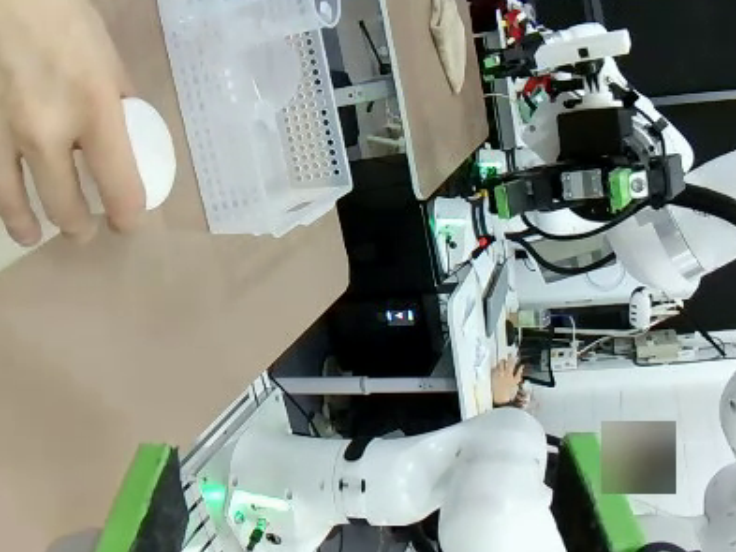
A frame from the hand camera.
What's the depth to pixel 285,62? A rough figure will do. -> approx. 29 inches
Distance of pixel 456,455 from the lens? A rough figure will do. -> approx. 31 inches
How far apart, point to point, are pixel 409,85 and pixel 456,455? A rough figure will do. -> approx. 46 inches
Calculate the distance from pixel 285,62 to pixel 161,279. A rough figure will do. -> approx. 13 inches
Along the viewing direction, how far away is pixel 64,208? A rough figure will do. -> approx. 11 inches
